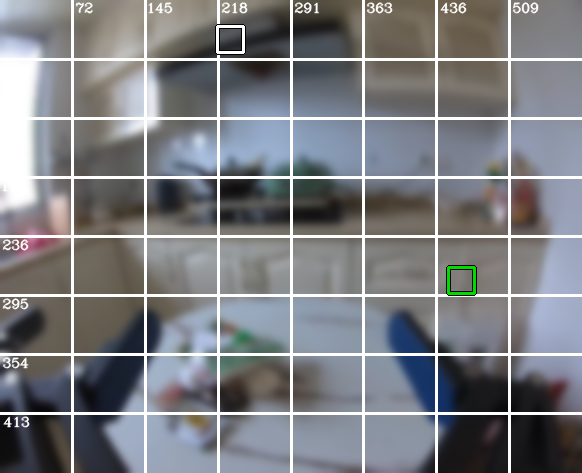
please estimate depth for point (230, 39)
104.1 cm
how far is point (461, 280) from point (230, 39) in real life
147.0 cm
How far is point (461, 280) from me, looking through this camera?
87.8 cm
